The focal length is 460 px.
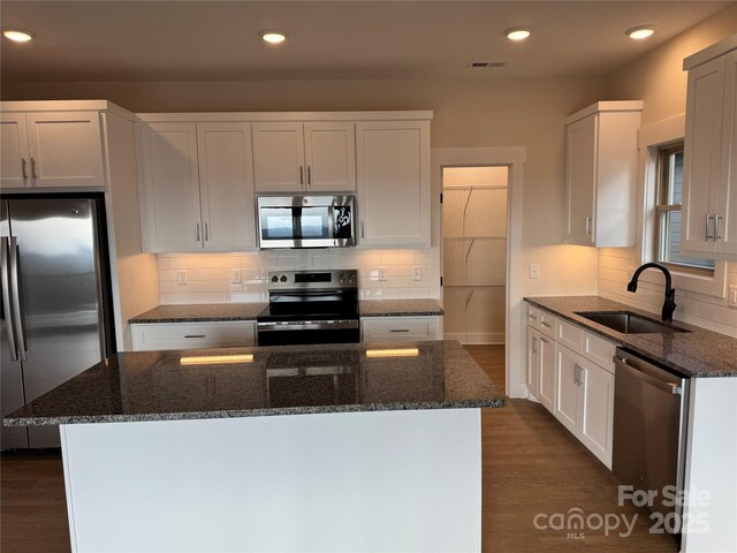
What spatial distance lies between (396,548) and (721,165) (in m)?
2.20

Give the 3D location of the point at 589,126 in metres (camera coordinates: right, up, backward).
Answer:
(1.59, 1.08, -3.33)

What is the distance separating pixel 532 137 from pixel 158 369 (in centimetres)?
321

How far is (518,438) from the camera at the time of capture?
323 centimetres

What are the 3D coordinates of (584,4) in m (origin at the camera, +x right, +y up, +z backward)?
(1.12, 1.41, -2.40)

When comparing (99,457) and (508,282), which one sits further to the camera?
(508,282)

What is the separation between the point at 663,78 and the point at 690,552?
270 cm

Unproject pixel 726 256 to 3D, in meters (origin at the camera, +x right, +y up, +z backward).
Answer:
(1.65, 0.09, -2.14)

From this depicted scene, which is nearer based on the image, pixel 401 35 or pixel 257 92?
pixel 401 35

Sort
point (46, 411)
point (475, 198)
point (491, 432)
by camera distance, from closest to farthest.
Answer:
1. point (46, 411)
2. point (491, 432)
3. point (475, 198)

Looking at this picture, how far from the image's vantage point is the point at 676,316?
2852 millimetres

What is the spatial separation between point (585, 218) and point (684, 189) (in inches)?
39.6

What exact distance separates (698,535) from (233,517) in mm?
1976

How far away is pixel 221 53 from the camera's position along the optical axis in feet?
9.96

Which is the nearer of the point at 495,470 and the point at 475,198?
the point at 495,470

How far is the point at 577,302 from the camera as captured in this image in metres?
3.54

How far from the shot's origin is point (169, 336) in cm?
332

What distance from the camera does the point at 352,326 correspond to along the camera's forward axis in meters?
3.28

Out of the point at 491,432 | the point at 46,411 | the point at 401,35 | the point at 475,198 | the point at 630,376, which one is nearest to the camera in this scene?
the point at 46,411

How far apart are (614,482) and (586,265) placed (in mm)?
1768

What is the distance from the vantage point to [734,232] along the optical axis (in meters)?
2.08

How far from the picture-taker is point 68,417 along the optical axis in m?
1.49

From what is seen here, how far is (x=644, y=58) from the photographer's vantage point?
3.18m
